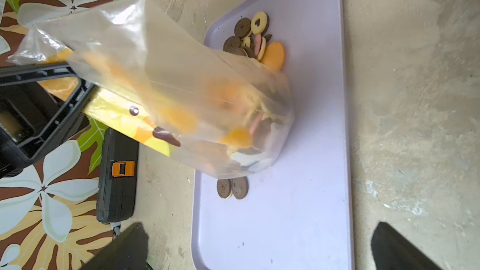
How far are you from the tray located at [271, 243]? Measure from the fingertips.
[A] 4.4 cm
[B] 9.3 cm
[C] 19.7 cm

C

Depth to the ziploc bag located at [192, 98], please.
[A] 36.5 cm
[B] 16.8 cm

B

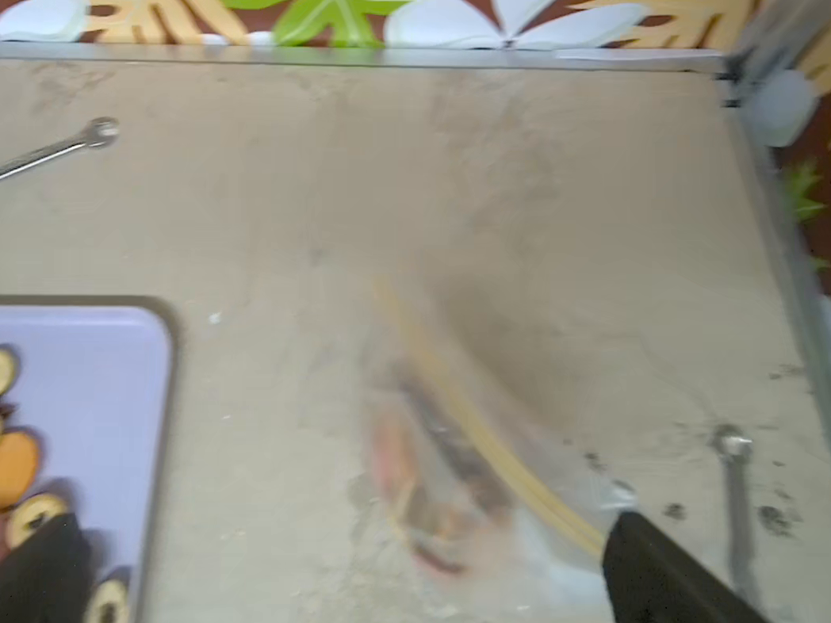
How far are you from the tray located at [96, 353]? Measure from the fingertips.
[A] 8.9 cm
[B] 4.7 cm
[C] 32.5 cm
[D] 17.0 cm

C

